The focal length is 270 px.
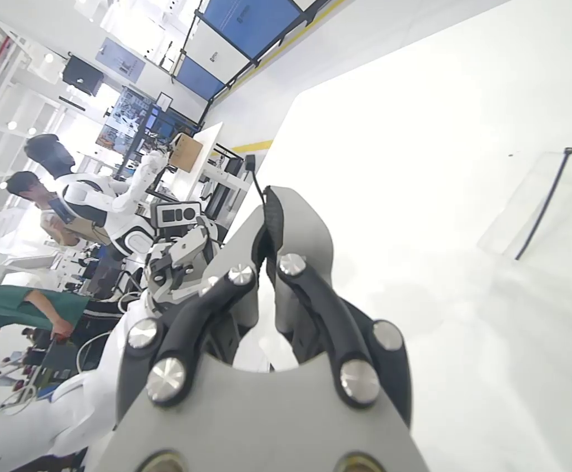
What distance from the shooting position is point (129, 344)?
6.8 centimetres

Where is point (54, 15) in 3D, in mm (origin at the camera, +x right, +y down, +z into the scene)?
(-3781, -3607, 3442)

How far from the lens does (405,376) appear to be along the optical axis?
68 mm

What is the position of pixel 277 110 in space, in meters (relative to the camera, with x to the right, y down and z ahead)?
(-0.067, -1.233, 2.327)

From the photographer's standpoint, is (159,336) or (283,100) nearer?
(159,336)

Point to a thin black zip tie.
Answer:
[251,173]

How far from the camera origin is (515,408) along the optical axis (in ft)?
0.68

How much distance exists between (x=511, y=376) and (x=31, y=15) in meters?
6.34

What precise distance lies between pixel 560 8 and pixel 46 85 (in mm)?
6550

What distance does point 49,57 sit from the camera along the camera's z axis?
3856 millimetres

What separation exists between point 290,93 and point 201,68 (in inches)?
114.83

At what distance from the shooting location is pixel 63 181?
1.44m

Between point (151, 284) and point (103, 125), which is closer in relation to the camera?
point (151, 284)

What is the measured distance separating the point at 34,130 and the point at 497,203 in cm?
660.4

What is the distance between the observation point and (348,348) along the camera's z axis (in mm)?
67

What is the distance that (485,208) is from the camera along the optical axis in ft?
0.85

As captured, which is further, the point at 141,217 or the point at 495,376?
the point at 141,217

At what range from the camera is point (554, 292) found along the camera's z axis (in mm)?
208
